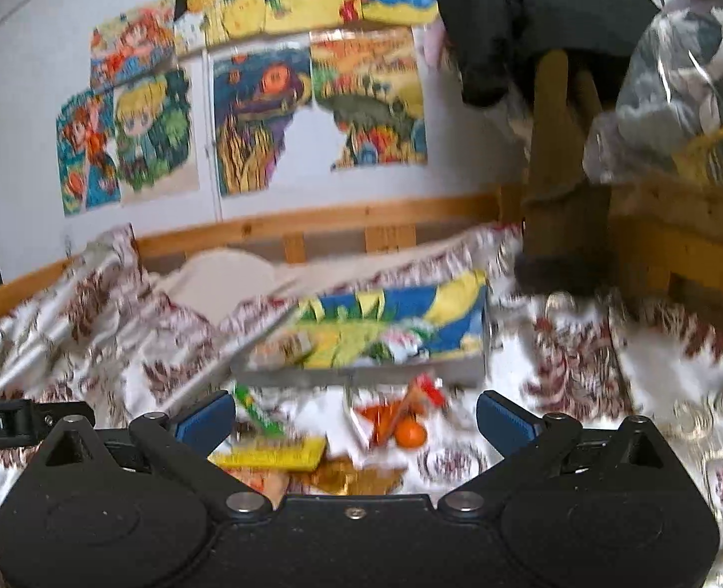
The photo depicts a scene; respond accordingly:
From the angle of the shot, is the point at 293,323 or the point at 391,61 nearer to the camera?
the point at 293,323

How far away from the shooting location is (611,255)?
0.471 metres

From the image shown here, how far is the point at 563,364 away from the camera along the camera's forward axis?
0.392 metres

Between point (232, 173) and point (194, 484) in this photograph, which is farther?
point (232, 173)

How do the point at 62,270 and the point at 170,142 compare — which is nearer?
the point at 62,270

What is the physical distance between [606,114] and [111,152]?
112.0 cm

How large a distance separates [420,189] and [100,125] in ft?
3.058

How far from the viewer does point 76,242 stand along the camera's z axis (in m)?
0.897

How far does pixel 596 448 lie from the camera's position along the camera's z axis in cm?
7.4

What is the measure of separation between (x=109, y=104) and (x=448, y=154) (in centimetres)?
95.8

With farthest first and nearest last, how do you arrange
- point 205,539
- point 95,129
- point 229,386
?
1. point 95,129
2. point 229,386
3. point 205,539

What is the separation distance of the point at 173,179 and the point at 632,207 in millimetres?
1009

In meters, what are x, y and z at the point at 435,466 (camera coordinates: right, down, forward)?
(0.070, 0.160, 0.318)

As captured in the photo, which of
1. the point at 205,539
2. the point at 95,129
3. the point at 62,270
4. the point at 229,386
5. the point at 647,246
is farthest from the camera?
the point at 95,129

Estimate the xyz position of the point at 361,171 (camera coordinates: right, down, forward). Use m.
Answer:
(0.000, -0.298, 0.879)

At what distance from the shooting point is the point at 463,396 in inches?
16.50

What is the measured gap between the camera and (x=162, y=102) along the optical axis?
79.9 cm

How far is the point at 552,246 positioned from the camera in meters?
0.462

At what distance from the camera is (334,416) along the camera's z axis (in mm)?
417

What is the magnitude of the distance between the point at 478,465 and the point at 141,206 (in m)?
0.997

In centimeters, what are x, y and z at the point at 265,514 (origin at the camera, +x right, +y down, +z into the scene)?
(-1.6, 3.6, 5.2)

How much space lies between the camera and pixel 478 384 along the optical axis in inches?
17.14

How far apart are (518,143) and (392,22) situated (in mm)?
466
